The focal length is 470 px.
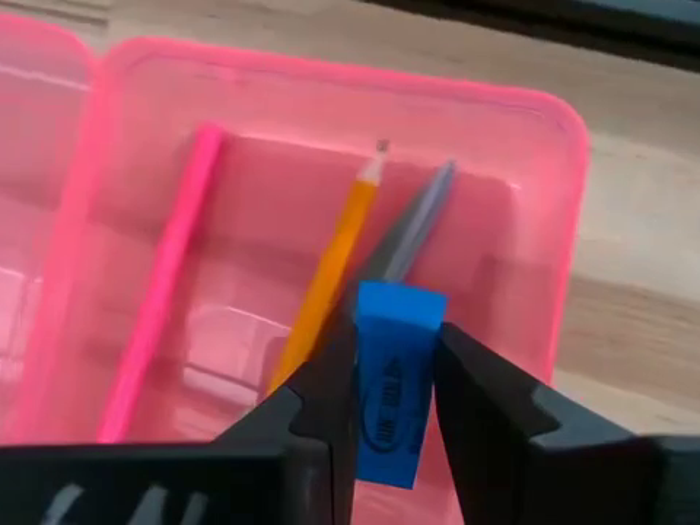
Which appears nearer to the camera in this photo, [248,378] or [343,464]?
[343,464]

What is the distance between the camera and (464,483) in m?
0.081

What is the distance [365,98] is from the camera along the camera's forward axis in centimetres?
14.9

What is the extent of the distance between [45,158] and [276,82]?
8.4cm

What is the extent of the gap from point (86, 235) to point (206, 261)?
43 mm

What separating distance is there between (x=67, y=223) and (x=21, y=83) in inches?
2.15

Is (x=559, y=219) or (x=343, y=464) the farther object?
(x=559, y=219)

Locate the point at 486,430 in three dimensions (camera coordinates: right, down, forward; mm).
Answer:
(20, 25, 70)

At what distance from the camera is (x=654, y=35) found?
0.138 m

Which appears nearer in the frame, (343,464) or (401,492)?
(343,464)

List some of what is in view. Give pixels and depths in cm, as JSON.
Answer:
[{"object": "pink pen", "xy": [165, 263], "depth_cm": 15.0}, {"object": "orange pencil", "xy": [334, 255], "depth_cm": 14.0}, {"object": "small blue eraser", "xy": [390, 387], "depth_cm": 9.7}]

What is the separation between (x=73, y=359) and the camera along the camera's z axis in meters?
0.153

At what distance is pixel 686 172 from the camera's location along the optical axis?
5.32 inches

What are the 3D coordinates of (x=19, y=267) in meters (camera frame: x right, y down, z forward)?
(-0.112, 0.002, 0.159)

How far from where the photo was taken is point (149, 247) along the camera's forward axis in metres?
0.154

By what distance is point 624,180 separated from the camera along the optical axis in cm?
13.7

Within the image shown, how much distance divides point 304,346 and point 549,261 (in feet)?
0.250

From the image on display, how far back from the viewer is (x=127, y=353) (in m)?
0.149
